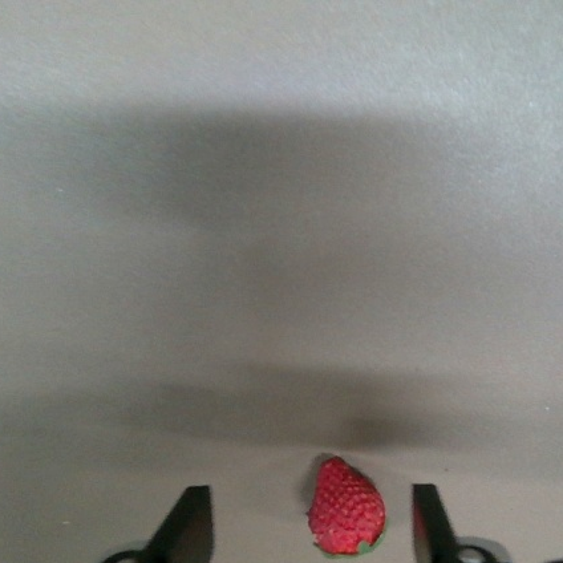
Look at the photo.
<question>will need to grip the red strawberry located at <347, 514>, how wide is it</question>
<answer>2.8 cm</answer>
